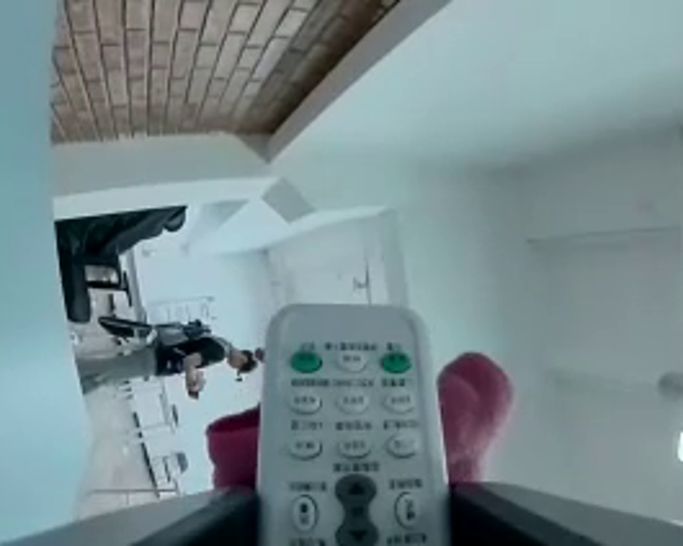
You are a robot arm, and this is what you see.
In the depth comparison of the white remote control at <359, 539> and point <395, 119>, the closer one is the white remote control at <359, 539>.
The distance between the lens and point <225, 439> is 111 millimeters.
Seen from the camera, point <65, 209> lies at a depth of 1436 millimeters.
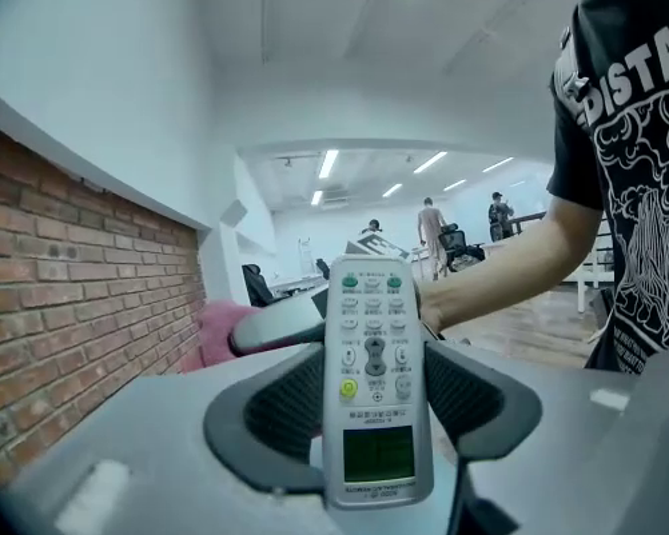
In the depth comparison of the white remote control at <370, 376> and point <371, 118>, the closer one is the white remote control at <370, 376>.
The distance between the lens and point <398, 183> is 4412 millimeters.
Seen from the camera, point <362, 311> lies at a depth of 97 millimeters.
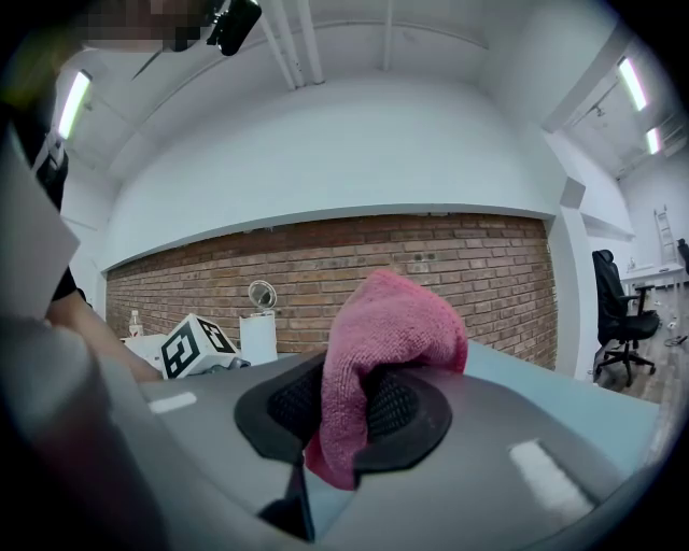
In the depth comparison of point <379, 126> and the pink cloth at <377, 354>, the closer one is the pink cloth at <377, 354>.
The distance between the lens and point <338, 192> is 715 millimeters.
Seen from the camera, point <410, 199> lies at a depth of 686 millimeters.
